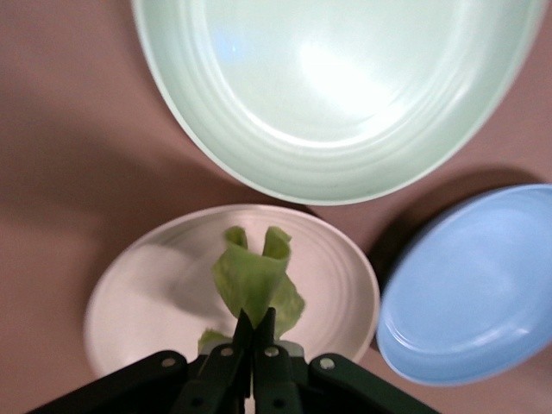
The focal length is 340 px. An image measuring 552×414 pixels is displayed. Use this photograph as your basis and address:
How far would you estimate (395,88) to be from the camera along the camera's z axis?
19.8 centimetres

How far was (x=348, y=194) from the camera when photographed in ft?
0.660

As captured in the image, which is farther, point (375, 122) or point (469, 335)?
point (469, 335)

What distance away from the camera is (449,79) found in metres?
0.196

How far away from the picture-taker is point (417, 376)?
0.958 feet

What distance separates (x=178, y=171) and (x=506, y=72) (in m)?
0.197

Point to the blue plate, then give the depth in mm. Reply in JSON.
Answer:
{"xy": [474, 285], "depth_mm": 284}

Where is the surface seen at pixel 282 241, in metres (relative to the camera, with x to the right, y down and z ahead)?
(0.002, 0.018, 0.194)

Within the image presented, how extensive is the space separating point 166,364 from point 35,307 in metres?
0.170

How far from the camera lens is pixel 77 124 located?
0.180 metres

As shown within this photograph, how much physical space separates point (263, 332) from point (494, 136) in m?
0.208

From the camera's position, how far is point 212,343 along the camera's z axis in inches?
5.05

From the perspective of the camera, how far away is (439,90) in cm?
19.8

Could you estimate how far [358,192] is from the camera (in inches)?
7.94

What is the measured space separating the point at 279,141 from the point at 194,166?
0.053 metres

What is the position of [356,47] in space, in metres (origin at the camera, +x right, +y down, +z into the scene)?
(0.043, -0.090, 0.184)

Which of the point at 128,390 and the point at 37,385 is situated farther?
the point at 37,385

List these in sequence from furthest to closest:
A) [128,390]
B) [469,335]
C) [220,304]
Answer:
[469,335], [220,304], [128,390]

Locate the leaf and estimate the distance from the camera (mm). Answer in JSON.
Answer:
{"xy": [255, 279], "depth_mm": 154}

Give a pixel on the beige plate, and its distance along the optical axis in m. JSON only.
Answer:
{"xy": [147, 302], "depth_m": 0.225}
